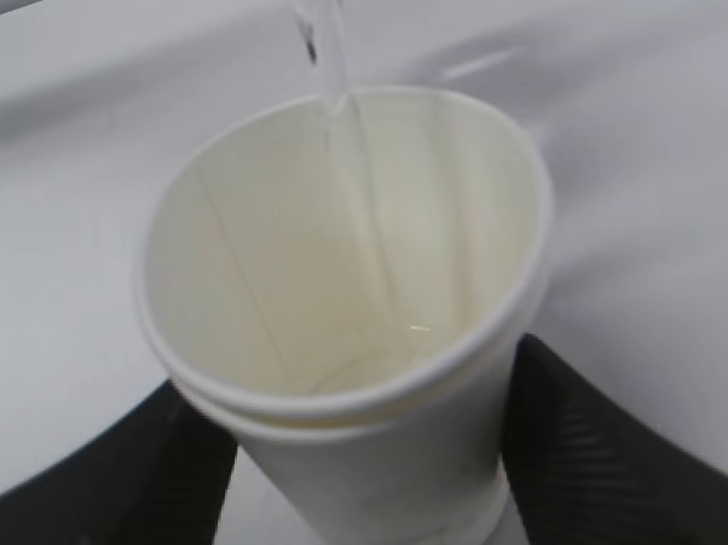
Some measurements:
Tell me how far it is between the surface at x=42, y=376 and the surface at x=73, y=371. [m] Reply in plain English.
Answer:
The vector from the surface at x=42, y=376 to the surface at x=73, y=371 has a length of 0.012 m.
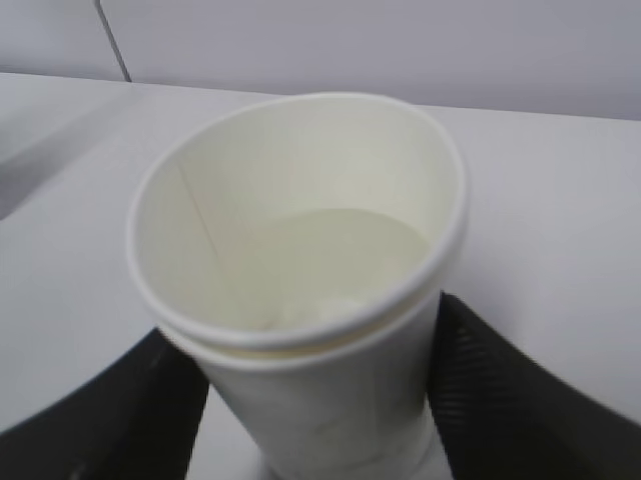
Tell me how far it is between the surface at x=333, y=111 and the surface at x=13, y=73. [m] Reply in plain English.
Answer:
The vector from the surface at x=333, y=111 to the surface at x=13, y=73 has a length of 0.523 m.
